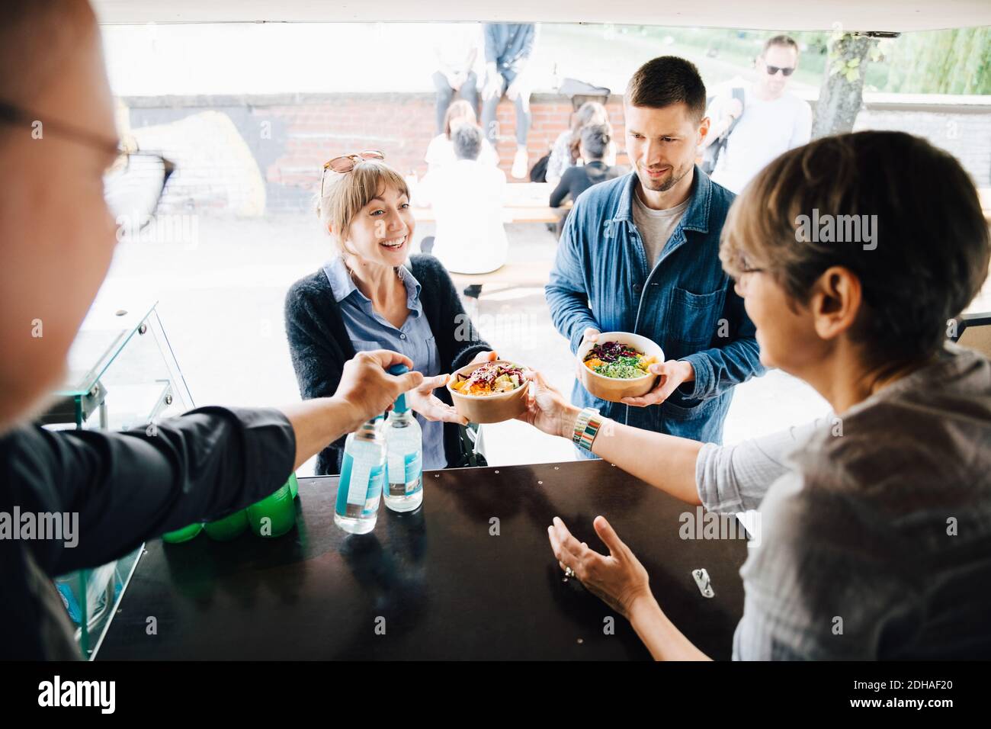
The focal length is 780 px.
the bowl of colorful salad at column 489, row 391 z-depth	56.5 inches
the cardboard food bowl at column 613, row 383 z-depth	57.0 inches
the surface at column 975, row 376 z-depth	33.6 inches
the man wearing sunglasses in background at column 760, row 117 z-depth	139.1 inches
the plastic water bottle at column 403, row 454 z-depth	50.0 inches
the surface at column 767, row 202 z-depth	35.3 inches
